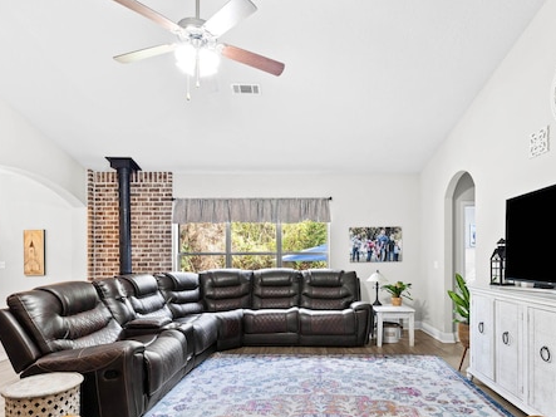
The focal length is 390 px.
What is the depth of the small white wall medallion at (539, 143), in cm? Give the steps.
Opposite edges: (539, 128), (539, 156)
True size ≈ 21.9 cm
Apparent size = 156 - 128 = 28 px
Depth = focal length · true size / apparent size = 390 · 21.9 / 28 = 305.0 cm
